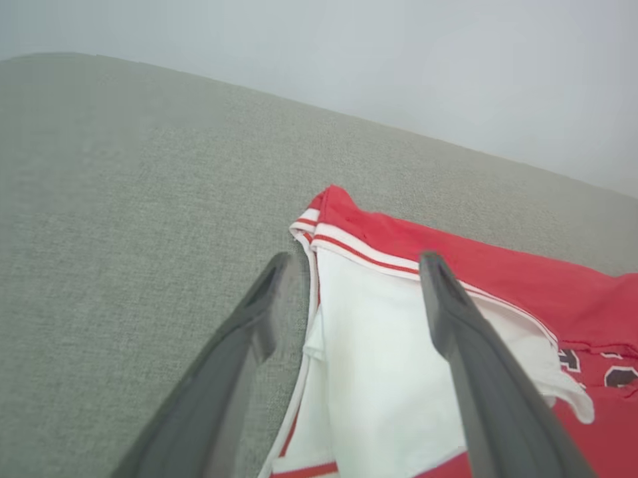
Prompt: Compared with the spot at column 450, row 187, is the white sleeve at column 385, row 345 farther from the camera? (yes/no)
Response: no

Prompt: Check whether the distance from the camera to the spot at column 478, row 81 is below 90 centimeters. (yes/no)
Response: yes

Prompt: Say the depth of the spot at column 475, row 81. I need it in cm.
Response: About 52.4 centimeters from the camera.

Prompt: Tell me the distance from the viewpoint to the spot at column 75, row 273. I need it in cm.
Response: Close to 17.6 centimeters.

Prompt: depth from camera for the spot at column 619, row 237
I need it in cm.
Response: It's 33.2 centimeters away.

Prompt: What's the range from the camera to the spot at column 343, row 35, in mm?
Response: Maybe 485 millimeters.

